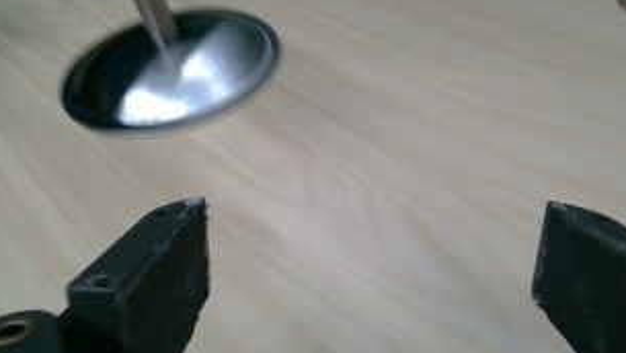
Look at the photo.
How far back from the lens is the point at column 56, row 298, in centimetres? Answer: Approx. 19.6 centimetres
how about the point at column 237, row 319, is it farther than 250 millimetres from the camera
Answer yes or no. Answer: No
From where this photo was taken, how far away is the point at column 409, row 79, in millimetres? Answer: Approx. 271 millimetres
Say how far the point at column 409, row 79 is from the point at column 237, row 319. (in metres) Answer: Approx. 0.173 metres
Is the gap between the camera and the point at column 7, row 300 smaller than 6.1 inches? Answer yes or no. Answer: No
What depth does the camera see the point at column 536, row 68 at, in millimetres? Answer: Approx. 264 millimetres
